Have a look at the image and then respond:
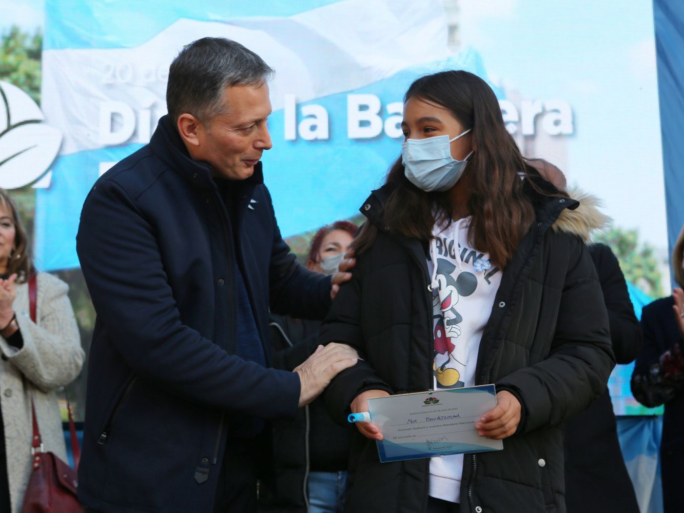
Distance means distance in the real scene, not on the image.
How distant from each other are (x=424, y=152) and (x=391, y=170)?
0.26m

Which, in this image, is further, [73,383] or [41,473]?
[73,383]

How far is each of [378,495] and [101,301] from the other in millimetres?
912

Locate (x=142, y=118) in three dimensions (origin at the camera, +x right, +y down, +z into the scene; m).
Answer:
(-1.12, -0.77, 4.42)

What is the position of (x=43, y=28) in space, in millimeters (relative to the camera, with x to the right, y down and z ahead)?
(-1680, -1280, 4443)

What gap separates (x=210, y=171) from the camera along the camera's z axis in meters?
2.26

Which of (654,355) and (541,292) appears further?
(654,355)

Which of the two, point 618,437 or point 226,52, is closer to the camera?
point 226,52

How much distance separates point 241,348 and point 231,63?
84cm

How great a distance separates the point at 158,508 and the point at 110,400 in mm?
324

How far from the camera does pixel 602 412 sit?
3551 mm

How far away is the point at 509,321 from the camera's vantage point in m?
2.12

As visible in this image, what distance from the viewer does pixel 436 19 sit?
14.4 ft

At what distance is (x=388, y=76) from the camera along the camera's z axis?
442 centimetres

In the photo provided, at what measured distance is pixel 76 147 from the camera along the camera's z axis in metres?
4.39

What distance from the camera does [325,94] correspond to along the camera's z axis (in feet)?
14.5

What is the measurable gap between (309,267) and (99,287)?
2.11 m

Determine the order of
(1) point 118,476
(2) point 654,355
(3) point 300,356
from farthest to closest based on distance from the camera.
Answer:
(2) point 654,355
(3) point 300,356
(1) point 118,476

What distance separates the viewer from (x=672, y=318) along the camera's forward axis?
4037 mm

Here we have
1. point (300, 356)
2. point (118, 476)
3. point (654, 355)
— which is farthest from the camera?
point (654, 355)

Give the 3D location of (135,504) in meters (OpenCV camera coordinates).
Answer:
(-0.55, 0.66, 2.09)

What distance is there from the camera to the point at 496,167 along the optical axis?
92.8 inches

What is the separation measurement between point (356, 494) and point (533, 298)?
0.73 meters
